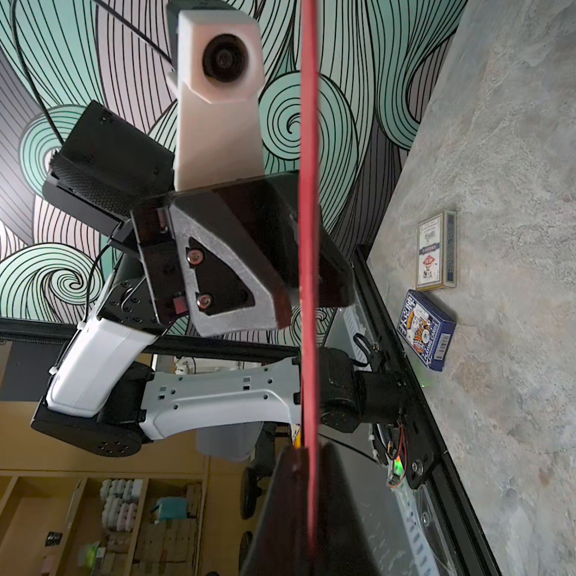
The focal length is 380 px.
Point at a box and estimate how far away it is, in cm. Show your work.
Position in the image: (436, 234)
Edges: (435, 215), (435, 289)
Size in the image = 289 - 215 = 74 px
Actual size: about 8.7 cm
Depth = focal length * actual size / size in the image = 380 * 8.7 / 74 = 44.7 cm
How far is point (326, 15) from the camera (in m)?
0.555
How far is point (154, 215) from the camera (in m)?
0.191
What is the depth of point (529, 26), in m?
0.393
